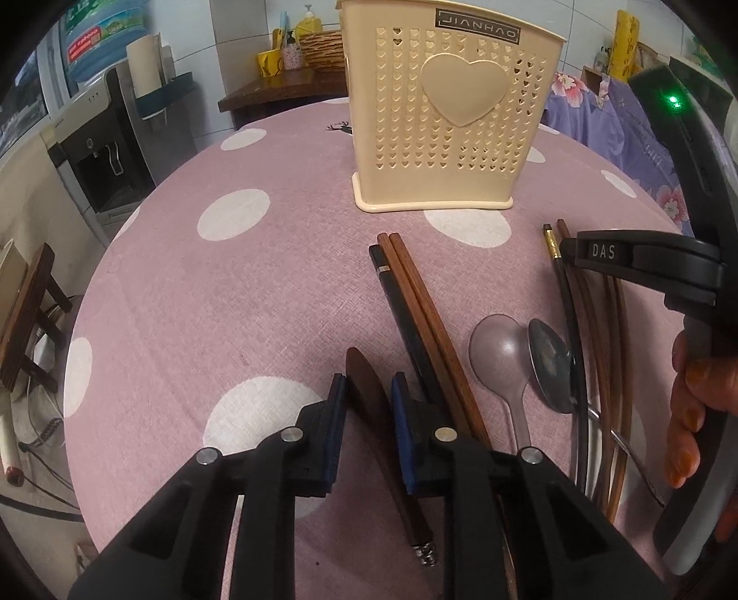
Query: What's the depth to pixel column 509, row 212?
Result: 203 millimeters
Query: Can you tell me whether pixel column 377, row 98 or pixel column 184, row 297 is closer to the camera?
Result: Pixel column 377, row 98
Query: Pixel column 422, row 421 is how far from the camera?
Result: 84 millimeters
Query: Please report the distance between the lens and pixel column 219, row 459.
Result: 60 millimeters
